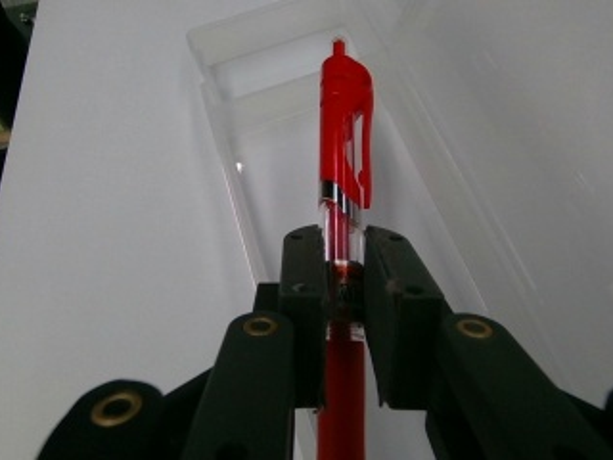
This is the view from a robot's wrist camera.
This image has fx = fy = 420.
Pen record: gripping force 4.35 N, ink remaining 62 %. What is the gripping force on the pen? The gripping force on the pen is 4.35 N.
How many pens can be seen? There is one pen.
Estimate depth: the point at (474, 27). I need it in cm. The point at (474, 27) appears at a camera distance of 18.3 centimeters.
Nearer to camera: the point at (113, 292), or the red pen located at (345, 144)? Looking at the point at (113, 292) and the red pen located at (345, 144), what sits nearer the lens is the red pen located at (345, 144).
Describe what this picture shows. A black robotic gripper holds a red retractable pen above a clear plastic container on a white surface.
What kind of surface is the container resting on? A plain white surface
